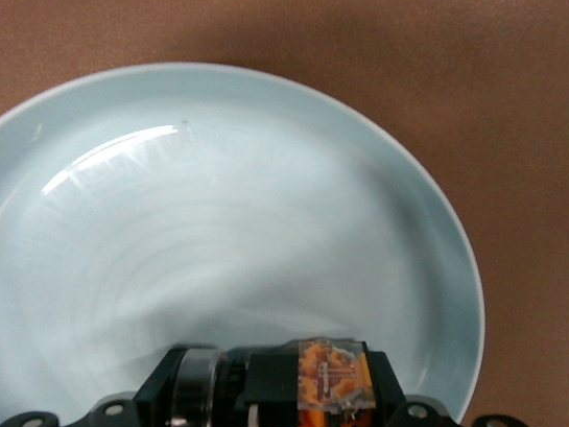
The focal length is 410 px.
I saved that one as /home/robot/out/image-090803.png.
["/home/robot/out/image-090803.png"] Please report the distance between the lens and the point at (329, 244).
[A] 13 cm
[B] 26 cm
[A] 13 cm
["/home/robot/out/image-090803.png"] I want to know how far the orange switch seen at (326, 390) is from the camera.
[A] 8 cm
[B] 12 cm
[B] 12 cm
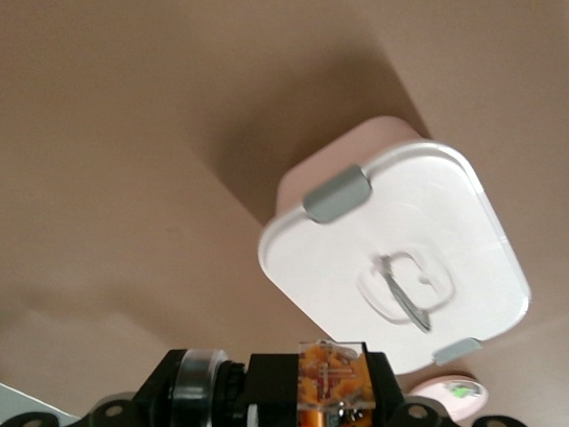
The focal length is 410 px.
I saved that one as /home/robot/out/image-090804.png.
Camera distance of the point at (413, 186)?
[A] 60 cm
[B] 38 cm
[B] 38 cm
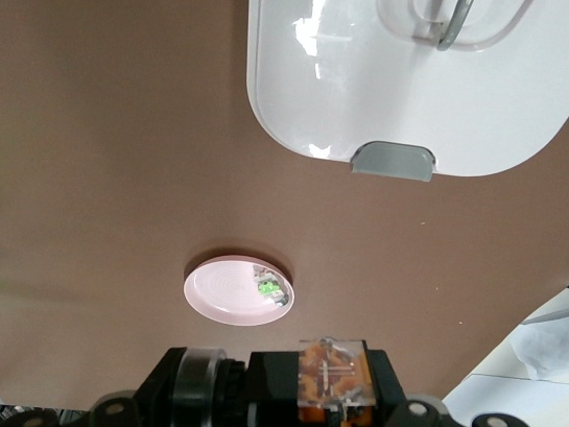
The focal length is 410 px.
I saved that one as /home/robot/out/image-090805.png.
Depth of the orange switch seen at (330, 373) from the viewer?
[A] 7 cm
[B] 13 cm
[B] 13 cm
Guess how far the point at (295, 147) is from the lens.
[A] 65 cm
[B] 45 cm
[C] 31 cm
[C] 31 cm
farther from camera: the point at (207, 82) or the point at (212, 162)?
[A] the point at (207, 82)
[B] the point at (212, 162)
[B] the point at (212, 162)
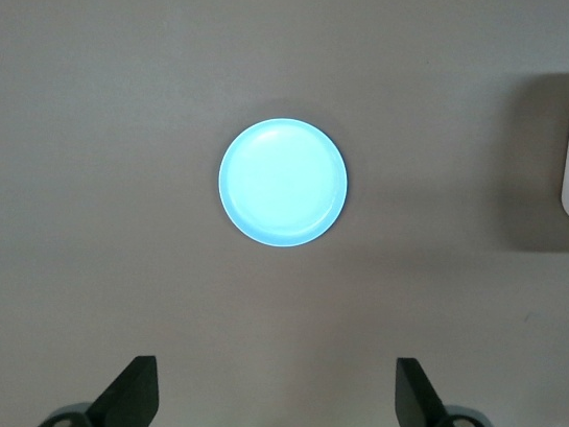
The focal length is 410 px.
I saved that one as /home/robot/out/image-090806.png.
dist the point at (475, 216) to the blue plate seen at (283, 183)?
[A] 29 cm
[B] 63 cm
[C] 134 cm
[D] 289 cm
[A] 29 cm
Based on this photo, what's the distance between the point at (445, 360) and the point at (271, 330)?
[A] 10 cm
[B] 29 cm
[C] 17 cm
[B] 29 cm
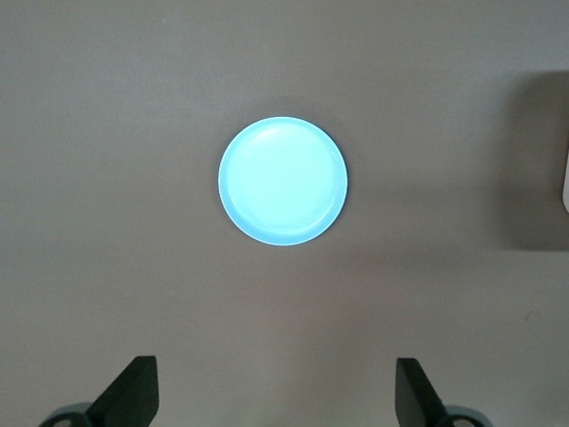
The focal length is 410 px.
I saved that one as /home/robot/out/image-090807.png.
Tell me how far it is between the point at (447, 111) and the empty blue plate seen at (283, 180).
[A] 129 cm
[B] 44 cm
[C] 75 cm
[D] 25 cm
[D] 25 cm
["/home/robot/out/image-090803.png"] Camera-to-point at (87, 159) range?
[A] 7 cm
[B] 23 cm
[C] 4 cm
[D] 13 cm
[D] 13 cm
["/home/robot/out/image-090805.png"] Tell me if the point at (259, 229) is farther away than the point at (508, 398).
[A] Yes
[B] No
[B] No
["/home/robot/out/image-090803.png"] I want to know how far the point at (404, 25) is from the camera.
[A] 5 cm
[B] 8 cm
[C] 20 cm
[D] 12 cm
[D] 12 cm
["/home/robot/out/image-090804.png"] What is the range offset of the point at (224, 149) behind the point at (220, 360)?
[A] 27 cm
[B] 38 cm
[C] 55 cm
[B] 38 cm
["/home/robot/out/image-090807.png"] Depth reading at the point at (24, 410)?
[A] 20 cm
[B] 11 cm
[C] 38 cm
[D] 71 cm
[D] 71 cm
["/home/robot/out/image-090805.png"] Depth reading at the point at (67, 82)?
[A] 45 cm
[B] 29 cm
[A] 45 cm
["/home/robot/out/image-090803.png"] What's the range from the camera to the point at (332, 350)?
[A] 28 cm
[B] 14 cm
[B] 14 cm
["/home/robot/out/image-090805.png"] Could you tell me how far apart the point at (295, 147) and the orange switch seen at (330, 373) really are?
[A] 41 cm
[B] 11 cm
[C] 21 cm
[C] 21 cm
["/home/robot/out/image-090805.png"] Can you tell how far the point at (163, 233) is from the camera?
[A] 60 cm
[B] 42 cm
[A] 60 cm
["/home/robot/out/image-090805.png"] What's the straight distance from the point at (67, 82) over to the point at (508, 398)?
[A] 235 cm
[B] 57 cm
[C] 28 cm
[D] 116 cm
[D] 116 cm
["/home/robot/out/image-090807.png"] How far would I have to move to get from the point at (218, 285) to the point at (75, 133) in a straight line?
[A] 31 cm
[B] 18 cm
[A] 31 cm
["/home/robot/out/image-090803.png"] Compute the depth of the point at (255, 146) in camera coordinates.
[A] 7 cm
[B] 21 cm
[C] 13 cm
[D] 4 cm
[C] 13 cm
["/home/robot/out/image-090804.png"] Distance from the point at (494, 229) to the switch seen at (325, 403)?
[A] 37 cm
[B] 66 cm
[A] 37 cm
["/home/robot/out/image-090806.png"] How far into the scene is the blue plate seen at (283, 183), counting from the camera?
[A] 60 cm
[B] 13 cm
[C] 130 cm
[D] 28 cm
[A] 60 cm
